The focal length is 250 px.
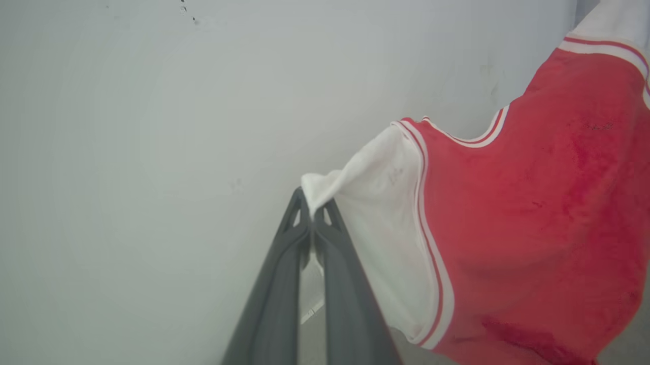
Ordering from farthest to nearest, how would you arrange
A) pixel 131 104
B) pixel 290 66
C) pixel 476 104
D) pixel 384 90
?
pixel 476 104, pixel 384 90, pixel 290 66, pixel 131 104

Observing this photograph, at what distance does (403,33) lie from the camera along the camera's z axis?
472 mm

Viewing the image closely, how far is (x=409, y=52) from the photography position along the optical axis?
490mm

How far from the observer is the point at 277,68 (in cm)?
40.6

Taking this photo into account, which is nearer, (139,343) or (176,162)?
(176,162)

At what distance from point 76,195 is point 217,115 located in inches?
9.48

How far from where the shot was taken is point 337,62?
1.451ft

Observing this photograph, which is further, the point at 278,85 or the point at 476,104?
the point at 476,104

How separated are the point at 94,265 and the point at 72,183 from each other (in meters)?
0.152

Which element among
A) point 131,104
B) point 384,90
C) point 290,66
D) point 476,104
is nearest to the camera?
point 131,104

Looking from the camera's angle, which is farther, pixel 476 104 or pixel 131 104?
pixel 476 104

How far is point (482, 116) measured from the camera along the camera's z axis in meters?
0.639

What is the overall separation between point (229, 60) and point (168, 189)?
0.761 ft

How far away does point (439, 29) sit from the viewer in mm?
498

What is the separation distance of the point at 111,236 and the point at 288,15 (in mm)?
461

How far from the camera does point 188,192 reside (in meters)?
0.420

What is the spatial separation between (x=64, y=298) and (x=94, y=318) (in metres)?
0.066

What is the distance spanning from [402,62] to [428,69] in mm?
71

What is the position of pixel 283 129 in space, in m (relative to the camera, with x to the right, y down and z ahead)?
(-0.075, -0.081, 0.447)

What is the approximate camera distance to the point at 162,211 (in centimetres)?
41.3

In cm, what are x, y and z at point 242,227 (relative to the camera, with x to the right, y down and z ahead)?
(-16.0, 10.4, 48.5)

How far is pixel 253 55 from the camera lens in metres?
0.385

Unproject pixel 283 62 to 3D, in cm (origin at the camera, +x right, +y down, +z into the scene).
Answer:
(-6.8, -18.6, 40.6)
